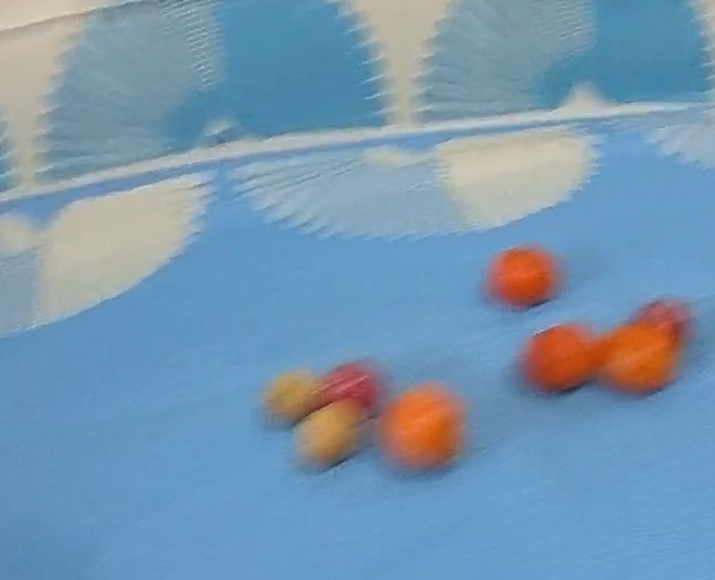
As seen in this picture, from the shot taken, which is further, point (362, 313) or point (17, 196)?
point (17, 196)

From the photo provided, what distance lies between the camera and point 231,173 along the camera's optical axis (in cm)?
64.1

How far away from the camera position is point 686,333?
423 mm

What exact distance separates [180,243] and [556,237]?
26.0 centimetres

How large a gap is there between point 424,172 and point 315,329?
194 mm

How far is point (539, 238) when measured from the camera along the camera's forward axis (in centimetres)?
52.4

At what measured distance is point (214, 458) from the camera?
0.398m

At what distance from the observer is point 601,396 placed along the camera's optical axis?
396 mm

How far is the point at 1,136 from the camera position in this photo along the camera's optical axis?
60.9 cm

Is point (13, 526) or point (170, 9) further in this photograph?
point (170, 9)

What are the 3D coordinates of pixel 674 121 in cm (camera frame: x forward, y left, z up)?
(65.5, -26.3, 15.0)

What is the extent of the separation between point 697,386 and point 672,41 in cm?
40.0

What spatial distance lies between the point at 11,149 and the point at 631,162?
1.574ft

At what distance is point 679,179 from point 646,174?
0.98 inches

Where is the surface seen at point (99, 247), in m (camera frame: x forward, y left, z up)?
(0.591, 0.189, 0.036)

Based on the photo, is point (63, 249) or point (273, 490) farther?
point (63, 249)

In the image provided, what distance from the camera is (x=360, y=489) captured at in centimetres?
36.8

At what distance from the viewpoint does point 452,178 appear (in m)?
0.607

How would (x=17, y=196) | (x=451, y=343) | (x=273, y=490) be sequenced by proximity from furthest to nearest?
(x=17, y=196) > (x=451, y=343) > (x=273, y=490)

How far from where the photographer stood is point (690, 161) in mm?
597

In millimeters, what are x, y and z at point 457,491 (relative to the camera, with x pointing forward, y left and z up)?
(358, -44, -89)

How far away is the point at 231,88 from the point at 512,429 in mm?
377

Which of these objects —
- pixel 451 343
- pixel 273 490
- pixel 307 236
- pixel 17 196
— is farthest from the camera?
pixel 17 196
